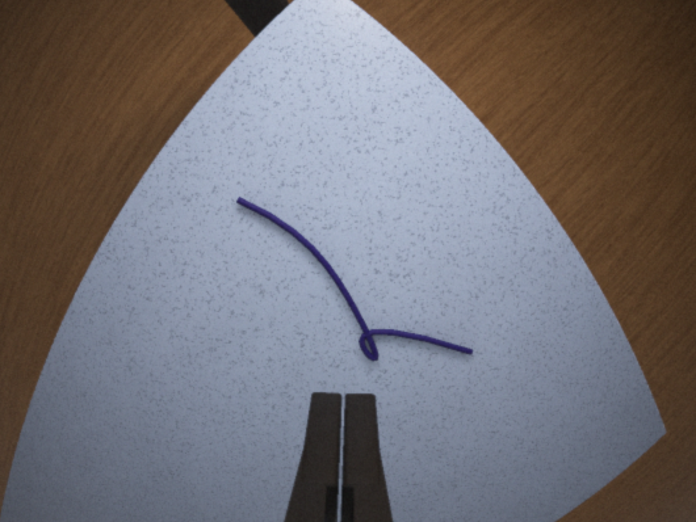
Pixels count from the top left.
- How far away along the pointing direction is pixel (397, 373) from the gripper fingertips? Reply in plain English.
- The axial distance from the jaws to pixel (397, 373) is 0.234 m.
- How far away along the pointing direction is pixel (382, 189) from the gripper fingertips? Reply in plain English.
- The axial distance from the jaws to pixel (382, 189) is 0.241 m.
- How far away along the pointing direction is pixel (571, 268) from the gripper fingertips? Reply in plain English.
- The axial distance from the jaws to pixel (571, 268) is 0.239 m.
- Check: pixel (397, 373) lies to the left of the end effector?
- No
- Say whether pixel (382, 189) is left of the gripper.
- No
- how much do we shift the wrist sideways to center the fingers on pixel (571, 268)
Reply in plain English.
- The lateral shift required before the jaws line up with pixel (571, 268) is 0.229 m to the right.
